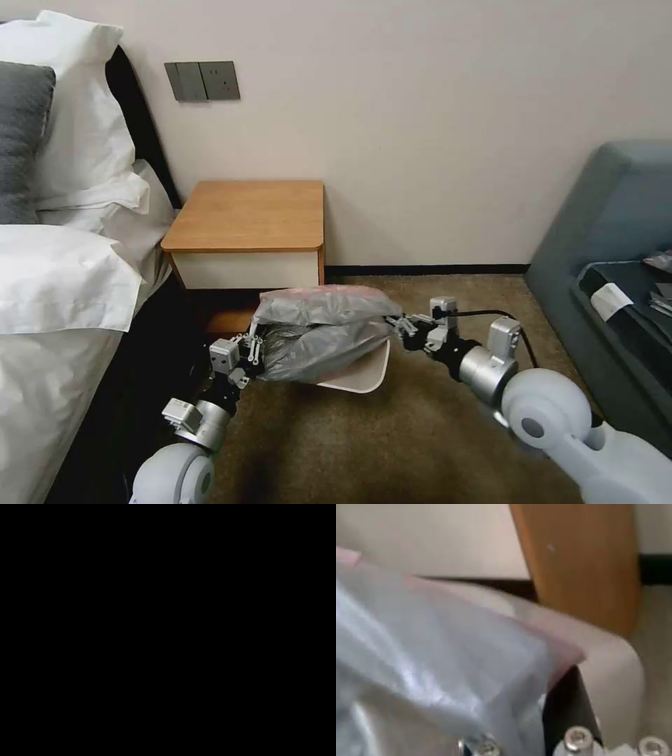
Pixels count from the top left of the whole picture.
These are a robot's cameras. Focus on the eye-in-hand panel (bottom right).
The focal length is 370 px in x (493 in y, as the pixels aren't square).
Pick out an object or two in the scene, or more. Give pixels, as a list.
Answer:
- garbage bag (362, 650)

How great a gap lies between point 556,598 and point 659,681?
29.1 cm

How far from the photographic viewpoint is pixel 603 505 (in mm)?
573

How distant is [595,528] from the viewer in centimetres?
55.1

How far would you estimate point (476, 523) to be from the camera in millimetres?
406

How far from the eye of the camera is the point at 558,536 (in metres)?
0.454

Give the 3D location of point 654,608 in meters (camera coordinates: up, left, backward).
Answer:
(0.032, -0.299, -0.738)

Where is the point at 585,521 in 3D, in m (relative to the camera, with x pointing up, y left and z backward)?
(0.114, -0.114, -0.518)

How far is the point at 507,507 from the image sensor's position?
0.382 m

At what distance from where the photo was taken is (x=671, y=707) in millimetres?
604

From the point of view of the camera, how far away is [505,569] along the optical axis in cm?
43.3

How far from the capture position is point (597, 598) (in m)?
0.571
